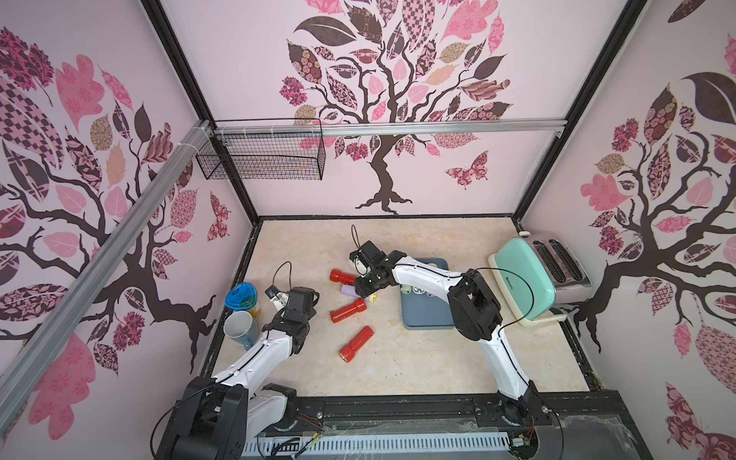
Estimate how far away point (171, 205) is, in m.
0.773
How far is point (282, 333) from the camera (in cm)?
60.7
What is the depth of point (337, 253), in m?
1.109
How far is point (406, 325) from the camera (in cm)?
87.7
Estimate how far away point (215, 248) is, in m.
0.985
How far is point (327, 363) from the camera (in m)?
0.844
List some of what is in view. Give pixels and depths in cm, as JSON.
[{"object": "blue-lid printed cup", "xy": [242, 296], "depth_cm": 87.9}, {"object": "red flashlight", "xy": [346, 354], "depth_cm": 82.2}]
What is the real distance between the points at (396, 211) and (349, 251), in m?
0.305
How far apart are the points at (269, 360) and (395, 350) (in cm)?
43.9
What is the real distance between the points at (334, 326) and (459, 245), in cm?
59.5
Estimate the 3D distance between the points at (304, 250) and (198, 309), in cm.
40.8
